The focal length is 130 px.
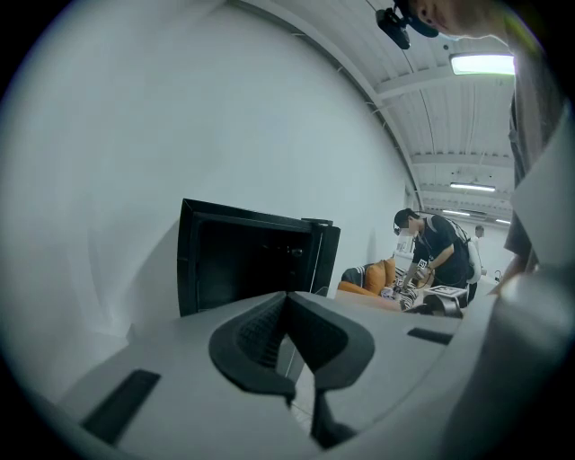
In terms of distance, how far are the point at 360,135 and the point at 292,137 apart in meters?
0.984

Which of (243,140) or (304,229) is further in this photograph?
(243,140)

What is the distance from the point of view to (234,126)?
0.555m

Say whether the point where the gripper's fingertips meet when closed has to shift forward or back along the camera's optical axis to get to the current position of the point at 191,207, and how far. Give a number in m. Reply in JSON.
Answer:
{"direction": "forward", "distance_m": 0.102}

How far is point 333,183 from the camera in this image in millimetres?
1008

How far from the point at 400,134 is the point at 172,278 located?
3.161 metres

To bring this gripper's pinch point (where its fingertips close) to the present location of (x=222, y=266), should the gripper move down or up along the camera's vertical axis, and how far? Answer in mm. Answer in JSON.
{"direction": "down", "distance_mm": 109}

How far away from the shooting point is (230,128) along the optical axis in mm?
545

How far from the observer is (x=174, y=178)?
461 millimetres

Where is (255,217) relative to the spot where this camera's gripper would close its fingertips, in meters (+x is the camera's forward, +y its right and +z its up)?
(0.179, -0.076, 0.078)

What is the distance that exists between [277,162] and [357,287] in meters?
1.268

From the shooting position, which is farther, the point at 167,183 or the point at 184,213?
the point at 167,183

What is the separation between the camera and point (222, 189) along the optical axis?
22.99 inches

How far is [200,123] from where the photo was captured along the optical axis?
1.527 feet

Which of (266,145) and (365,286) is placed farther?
(365,286)

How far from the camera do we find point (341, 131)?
1.003 metres

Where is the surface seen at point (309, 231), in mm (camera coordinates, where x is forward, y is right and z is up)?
(400, 67, -7)

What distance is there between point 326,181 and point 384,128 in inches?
76.50

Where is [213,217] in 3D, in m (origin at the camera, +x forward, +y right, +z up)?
(0.237, -0.139, 0.021)

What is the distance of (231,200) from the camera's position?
2.025ft

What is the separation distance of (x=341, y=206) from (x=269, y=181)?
0.686m

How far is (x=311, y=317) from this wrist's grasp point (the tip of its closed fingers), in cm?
3.8

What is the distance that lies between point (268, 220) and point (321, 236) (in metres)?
0.180

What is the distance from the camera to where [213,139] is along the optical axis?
51.6 centimetres

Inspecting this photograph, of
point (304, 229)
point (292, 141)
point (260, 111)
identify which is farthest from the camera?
point (292, 141)

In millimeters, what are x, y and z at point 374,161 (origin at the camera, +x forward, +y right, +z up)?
(1406, 1074, 839)

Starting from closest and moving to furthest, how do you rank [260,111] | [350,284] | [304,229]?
[304,229] < [260,111] < [350,284]
